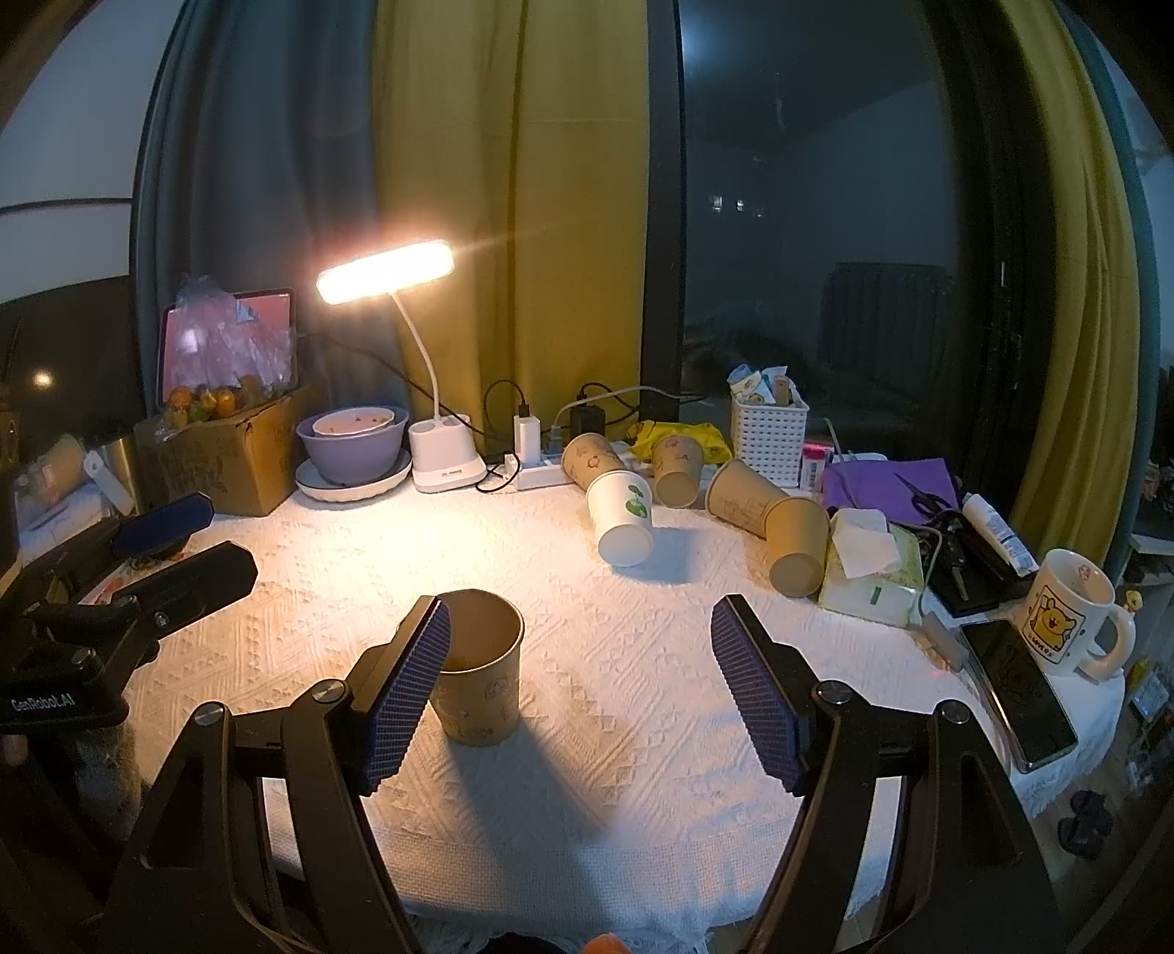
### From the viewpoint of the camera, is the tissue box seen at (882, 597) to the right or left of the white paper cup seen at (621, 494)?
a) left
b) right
b

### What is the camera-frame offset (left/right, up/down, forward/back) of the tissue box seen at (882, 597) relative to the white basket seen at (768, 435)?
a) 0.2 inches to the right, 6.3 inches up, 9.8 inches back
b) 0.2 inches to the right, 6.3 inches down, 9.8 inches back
b

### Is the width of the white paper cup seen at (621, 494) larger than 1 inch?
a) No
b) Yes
b

